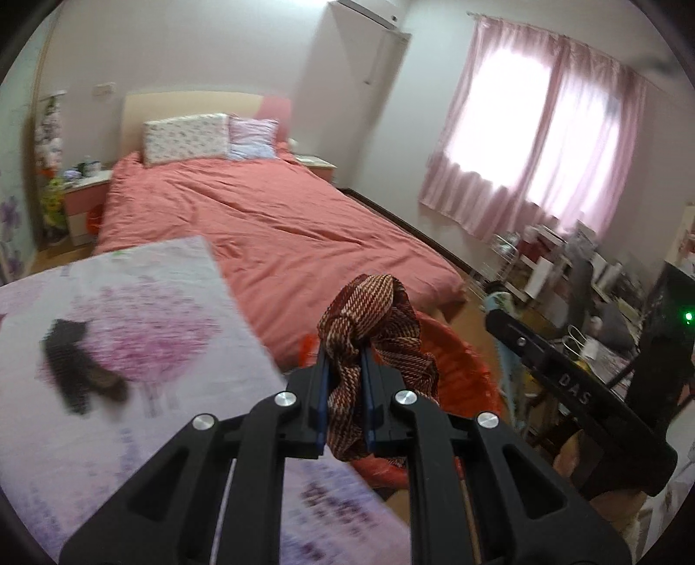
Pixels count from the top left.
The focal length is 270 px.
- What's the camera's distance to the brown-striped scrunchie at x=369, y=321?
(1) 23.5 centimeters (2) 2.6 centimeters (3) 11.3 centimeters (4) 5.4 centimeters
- 3
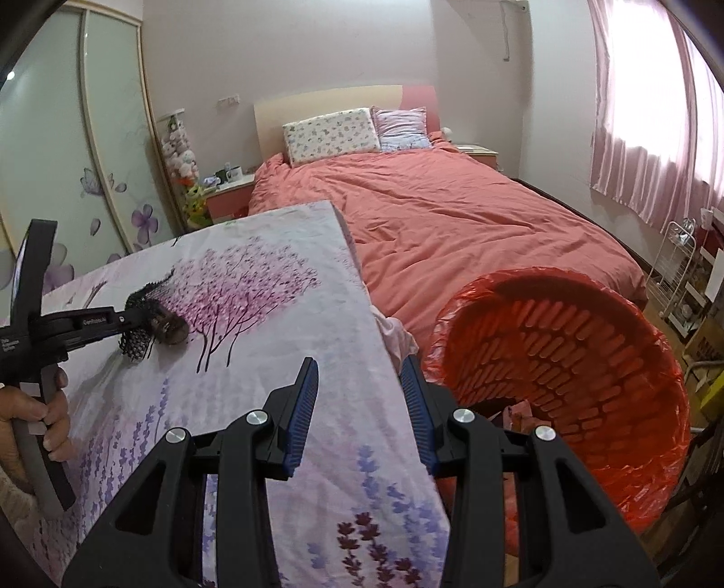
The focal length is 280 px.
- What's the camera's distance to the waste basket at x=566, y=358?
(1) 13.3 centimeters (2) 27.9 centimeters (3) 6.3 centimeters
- 2
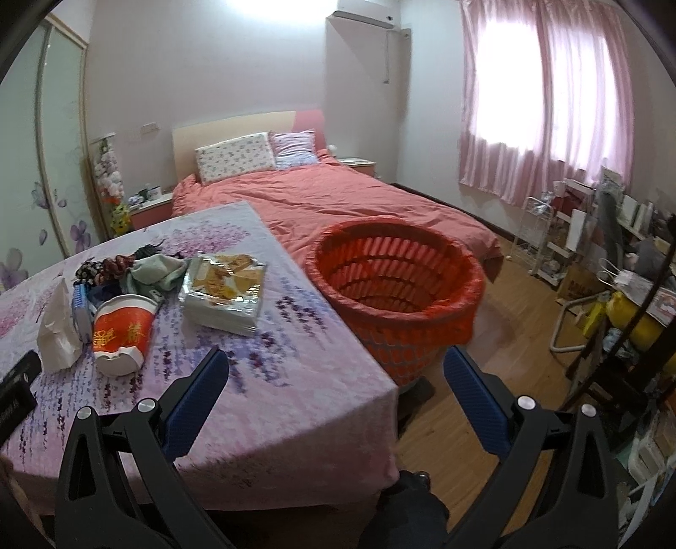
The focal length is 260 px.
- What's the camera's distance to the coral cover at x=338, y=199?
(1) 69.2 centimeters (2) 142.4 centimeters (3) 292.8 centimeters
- 2
